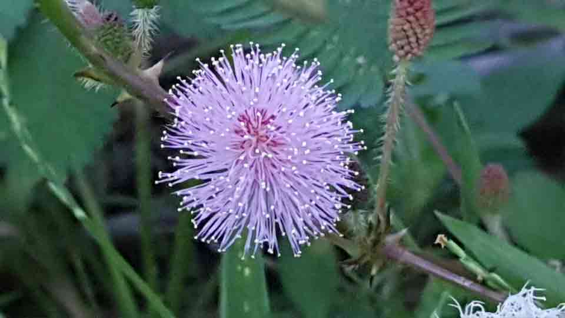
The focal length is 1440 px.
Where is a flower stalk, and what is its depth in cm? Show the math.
Pixel: (389, 141)
Opposite edges: (380, 232), (401, 60)
Span in the image = sqrt((401 - 380)^2 + (232 - 60)^2) = 173 px
True span: about 1.9 cm
Depth = focal length * true span / span in the image = 1440 * 1.9 / 173 = 15.8 cm
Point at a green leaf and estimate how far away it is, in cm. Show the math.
Pixel: (463, 157)
Opposite edges: (450, 102), (476, 219)
Span in the image = sqrt((476 - 450)^2 + (219 - 102)^2) = 120 px
True span: about 1.5 cm
Depth = focal length * true span / span in the image = 1440 * 1.5 / 120 = 18.0 cm
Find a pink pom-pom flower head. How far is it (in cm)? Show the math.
Pixel: (261, 151)
Opposite edges: (222, 50), (299, 253)
Span in the image = sqrt((299 - 222)^2 + (253 - 50)^2) = 217 px
True span: about 2.3 cm
Depth = focal length * true span / span in the image = 1440 * 2.3 / 217 = 15.3 cm
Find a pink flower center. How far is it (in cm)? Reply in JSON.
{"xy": [258, 131], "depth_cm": 15.4}
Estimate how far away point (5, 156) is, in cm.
19.1
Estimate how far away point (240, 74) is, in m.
0.155
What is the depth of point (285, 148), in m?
0.155
